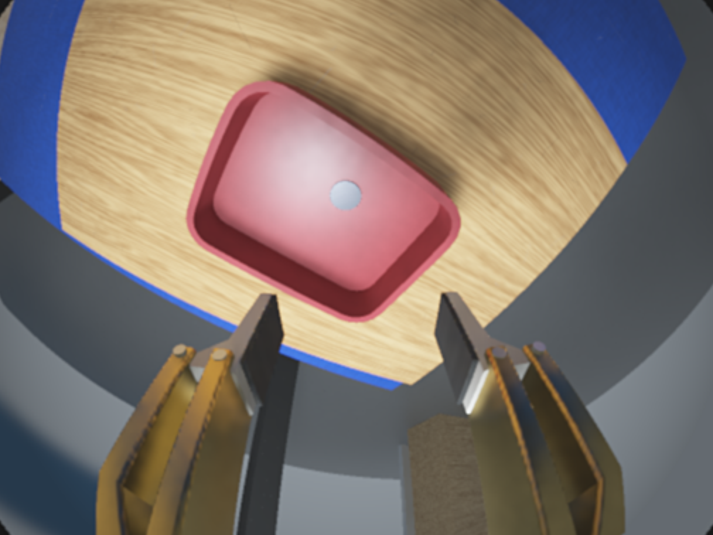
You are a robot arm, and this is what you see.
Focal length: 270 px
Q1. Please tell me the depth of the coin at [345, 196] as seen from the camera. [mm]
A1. about 198 mm

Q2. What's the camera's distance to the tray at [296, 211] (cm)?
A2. about 20.8 cm

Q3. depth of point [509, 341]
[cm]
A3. about 150.1 cm

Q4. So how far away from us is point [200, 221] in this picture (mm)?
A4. about 184 mm

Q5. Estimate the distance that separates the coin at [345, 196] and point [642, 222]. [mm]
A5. about 1878 mm

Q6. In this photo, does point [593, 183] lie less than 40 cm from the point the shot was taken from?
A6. yes

